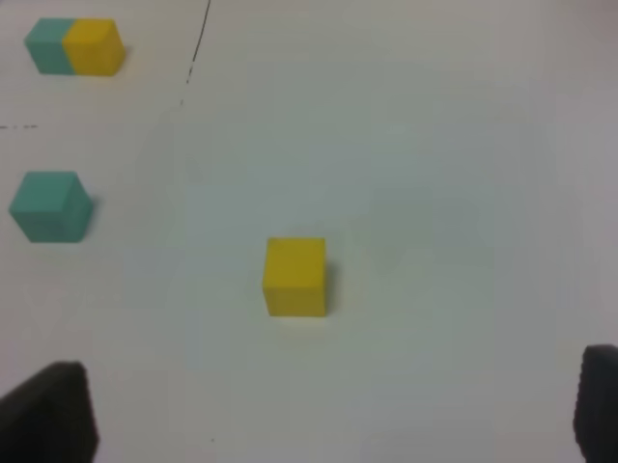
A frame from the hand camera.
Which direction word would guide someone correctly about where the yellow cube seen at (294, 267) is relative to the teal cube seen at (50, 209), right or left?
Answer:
right
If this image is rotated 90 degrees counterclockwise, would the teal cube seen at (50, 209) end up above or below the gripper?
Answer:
below
